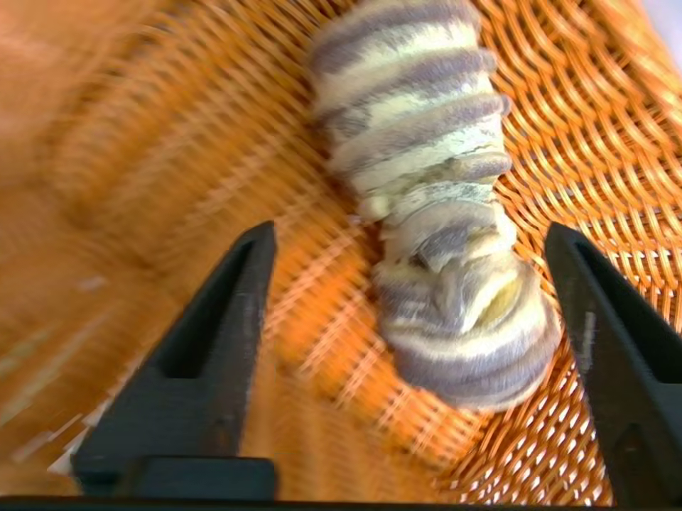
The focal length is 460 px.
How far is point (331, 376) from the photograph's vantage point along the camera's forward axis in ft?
0.640

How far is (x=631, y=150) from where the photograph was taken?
0.163 metres

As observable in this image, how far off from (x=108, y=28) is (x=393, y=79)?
9.0 cm

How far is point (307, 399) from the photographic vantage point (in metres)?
0.181

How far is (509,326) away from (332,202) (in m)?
0.083

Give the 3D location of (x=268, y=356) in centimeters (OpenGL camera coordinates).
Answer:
(-2.8, -4.0, -18.3)

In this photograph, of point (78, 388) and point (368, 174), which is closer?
point (78, 388)

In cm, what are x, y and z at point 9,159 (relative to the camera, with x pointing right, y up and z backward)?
(-9.5, 2.8, -13.8)

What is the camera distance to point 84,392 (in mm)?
113

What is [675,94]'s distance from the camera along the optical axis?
0.143 metres

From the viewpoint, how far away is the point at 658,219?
18.0 cm

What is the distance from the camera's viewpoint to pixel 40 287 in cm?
12.5

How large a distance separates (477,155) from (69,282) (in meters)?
0.131

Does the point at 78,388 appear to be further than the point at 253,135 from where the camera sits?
No

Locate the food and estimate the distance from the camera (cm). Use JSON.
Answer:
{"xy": [432, 213], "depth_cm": 15.8}

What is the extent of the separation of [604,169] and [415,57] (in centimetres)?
9.1

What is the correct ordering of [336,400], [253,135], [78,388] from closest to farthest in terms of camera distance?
[78,388]
[253,135]
[336,400]

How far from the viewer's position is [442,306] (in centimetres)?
16.0
